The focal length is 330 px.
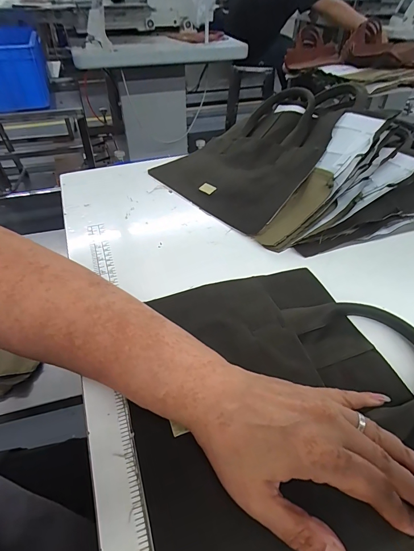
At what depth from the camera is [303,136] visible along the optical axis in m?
0.491

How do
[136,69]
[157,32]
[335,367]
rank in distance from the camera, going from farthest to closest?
[157,32] > [136,69] > [335,367]

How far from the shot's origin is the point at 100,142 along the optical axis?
230.9 centimetres

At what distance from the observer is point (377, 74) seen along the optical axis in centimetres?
155.2

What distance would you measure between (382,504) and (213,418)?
109 millimetres

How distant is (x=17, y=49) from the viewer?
1140 mm

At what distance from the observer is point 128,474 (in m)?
0.230

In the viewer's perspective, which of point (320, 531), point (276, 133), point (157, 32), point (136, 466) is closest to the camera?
point (320, 531)

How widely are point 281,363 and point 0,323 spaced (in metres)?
0.224

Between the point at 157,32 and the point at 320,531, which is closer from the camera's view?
the point at 320,531

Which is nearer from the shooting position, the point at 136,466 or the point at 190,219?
the point at 136,466

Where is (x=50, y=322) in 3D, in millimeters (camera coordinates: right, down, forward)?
(-113, 34, 239)

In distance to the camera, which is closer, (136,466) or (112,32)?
(136,466)

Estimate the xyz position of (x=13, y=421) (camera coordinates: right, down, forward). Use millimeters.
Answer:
(-320, 243, 549)

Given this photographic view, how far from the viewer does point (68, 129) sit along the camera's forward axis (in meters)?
2.339

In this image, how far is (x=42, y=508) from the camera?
286mm

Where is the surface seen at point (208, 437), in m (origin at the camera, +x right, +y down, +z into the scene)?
(0.001, 0.106, 0.216)

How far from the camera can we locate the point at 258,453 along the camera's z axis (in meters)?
0.201

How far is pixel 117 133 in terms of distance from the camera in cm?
237.0

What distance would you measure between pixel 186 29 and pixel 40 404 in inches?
81.94

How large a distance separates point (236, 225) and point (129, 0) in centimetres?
166.3

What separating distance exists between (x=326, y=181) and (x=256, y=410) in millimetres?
308

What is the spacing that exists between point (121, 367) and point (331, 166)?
356 mm
